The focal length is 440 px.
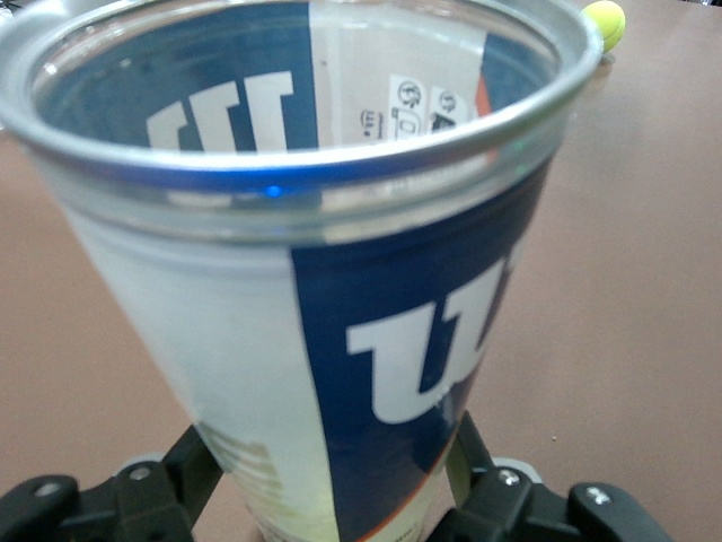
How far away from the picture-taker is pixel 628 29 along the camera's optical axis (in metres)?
0.714

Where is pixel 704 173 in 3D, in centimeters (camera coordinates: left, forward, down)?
(-32.8, 41.9, -9.9)

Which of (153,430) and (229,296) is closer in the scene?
(229,296)

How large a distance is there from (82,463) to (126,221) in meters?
0.216

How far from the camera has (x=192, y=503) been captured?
122 mm

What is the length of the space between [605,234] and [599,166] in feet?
0.348

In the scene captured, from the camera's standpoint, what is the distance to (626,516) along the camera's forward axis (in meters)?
0.093

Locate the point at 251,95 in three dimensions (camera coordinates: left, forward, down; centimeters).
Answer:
(3.5, 13.4, -5.6)

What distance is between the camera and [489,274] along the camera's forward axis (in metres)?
0.078

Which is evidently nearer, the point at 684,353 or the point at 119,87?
the point at 119,87

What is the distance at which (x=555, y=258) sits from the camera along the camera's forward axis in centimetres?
33.2

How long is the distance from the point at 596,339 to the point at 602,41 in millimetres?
480

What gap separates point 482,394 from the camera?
25.2 cm

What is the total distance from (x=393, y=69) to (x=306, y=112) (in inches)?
1.23

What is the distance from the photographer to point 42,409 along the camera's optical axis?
0.237 m

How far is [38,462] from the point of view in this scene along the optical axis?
0.713 feet

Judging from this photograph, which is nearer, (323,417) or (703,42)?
(323,417)

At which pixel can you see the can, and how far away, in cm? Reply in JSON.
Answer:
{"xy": [340, 340], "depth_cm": 7.1}
